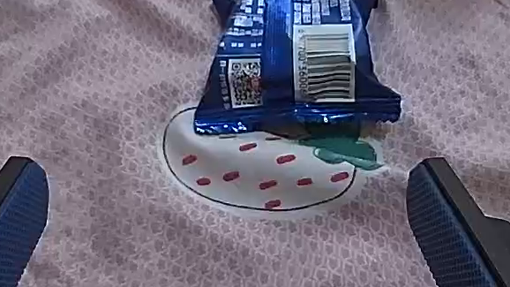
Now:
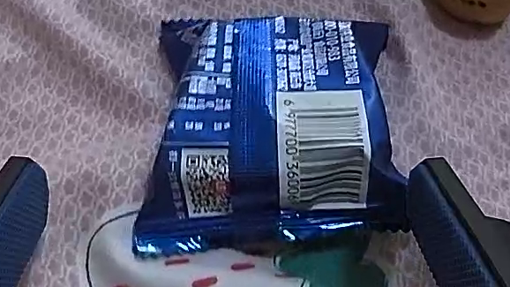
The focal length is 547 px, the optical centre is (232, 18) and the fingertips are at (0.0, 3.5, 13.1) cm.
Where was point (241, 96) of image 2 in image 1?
[270, 27]
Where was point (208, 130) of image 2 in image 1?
[247, 47]
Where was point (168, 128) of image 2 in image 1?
[219, 47]
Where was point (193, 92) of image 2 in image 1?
[237, 25]
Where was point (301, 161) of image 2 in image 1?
[308, 64]
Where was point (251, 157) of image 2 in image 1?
[275, 64]
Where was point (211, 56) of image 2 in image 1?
[249, 3]
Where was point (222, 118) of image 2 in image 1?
[257, 40]
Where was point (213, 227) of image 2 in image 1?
[250, 115]
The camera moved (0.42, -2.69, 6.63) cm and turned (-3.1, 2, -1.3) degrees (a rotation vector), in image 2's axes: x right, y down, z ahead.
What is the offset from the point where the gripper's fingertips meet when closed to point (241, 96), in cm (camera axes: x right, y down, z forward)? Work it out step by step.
Match in image 1: (270, 27)
Lens distortion: small
Without the rotation = (270, 27) rotated by (3.1, -2, 1.3) degrees = (251, -2)
Disparity in y = -2 − 96 = -98 px
Pixels from centre = -2 − 18 = -20 px
Depth = (focal length × move down − pixels from centre × move ahead) / disparity = (547 × (-2.69) − (-20) × 6.63) / (-98) = (-1471.43 − (-132.6)) / (-98) = -1338.83 / (-98) = 13.7 cm
Right of the camera = (x − centre x) × depth / focal length = (241 − 232) × 13.7 / 547 = 0.2 cm
Down from the camera = (y − centre y) × depth / focal length = (96 − 18) × 13.7 / 547 = 2.0 cm
From the fingertips = (right, down, depth) − fingertips = (0.2, 2.0, 13.7) − (0.0, 3.5, 13.1) = (0.2, -1.5, 0.6) cm
Between the fingers? maybe
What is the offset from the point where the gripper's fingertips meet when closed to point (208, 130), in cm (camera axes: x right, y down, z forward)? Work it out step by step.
Match in image 1: (247, 47)
Lens distortion: small
Without the rotation = (247, 47) rotated by (3.1, -2, 1.3) degrees = (228, 17)
Disparity in y = 17 − 130 = -113 px
Pixels from centre = 17 − 18 = -1 px
Depth = (focal length × move down − pixels from centre × move ahead) / disparity = (547 × (-2.69) − (-1) × 6.63) / (-113) = (-1471.43 − (-6.63)) / (-113) = -1464.8 / (-113) = 13.0 cm
Right of the camera = (x − centre x) × depth / focal length = (208 − 232) × 13.0 / 547 = -0.6 cm
Down from the camera = (y − centre y) × depth / focal length = (130 − 18) × 13.0 / 547 = 2.7 cm
From the fingertips = (right, down, depth) − fingertips = (-0.6, 2.7, 13.0) − (0.0, 3.5, 13.1) = (-0.6, -0.8, -0.1) cm
Between the fingers? yes
